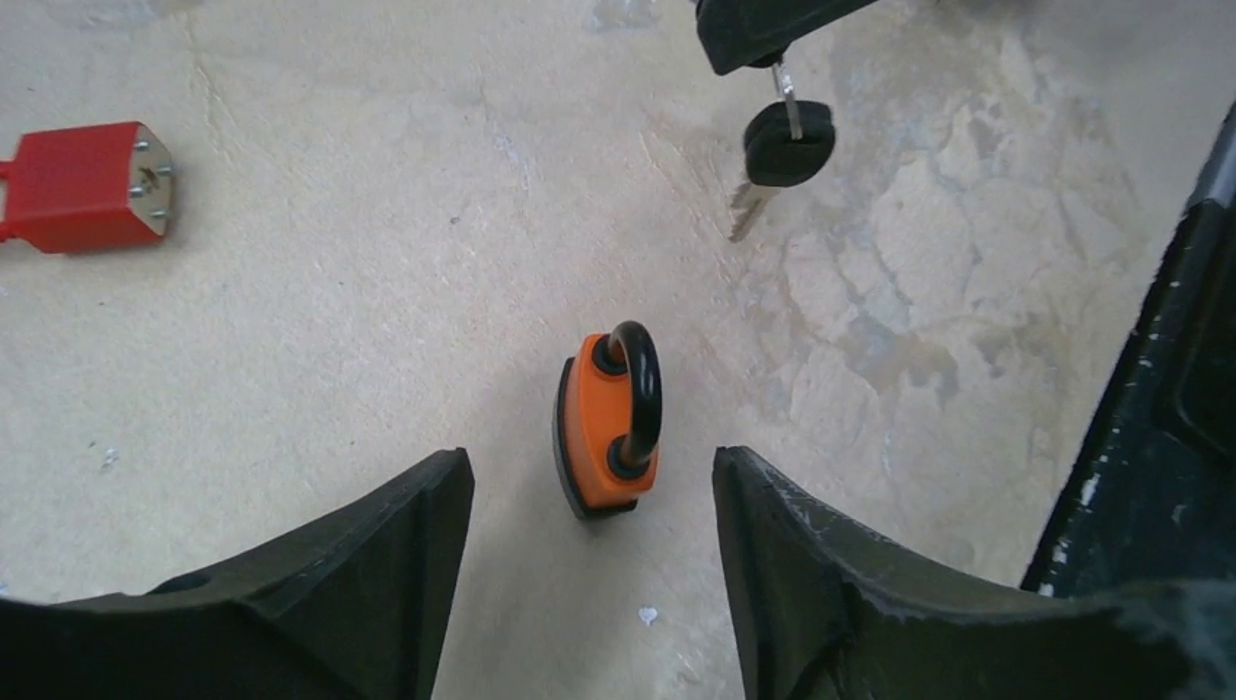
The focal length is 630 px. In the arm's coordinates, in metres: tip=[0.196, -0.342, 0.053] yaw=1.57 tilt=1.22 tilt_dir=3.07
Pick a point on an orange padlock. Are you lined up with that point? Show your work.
Orange padlock: pixel (607, 411)
Spot straight below the gripper: (593, 463)
Offset right in the image: about 0.003 m
Offset up in the image: about 0.013 m
Image right, in the arm's axes = (cos(yaw), sin(yaw)) = (cos(1.57), sin(1.57)) = (0.001, 1.000)
Image up, in the arm's axes = (-sin(yaw), cos(yaw)) = (-1.000, 0.001)
Move = offset right * image right + offset up * image up = 0.003 * (0.001, 1.000) + 0.013 * (-1.000, 0.001) = (-0.013, 0.003) m
New position = tip + move = (0.196, -0.342) + (-0.013, 0.003) = (0.183, -0.339) m
Distance to move = sqrt((-0.013)^2 + 0.003^2) = 0.013 m
Lined up (within 0.02 m)? 0.013 < 0.02, so yes
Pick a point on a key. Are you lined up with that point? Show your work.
Key: pixel (783, 161)
Spot straight below the gripper: (593, 463)
Offset right in the image: about 0.043 m
Offset up in the image: about 0.073 m
Image right, in the arm's axes = (cos(yaw), sin(yaw)) = (cos(1.57), sin(1.57)) = (0.001, 1.000)
Image up, in the arm's axes = (-sin(yaw), cos(yaw)) = (-1.000, 0.001)
Move = offset right * image right + offset up * image up = 0.043 * (0.001, 1.000) + 0.073 * (-1.000, 0.001) = (-0.073, 0.043) m
New position = tip + move = (0.196, -0.342) + (-0.073, 0.043) = (0.123, -0.299) m
Distance to move = sqrt((-0.073)^2 + 0.043^2) = 0.085 m
Lined up (within 0.02 m)? 0.085 >= 0.02, so no
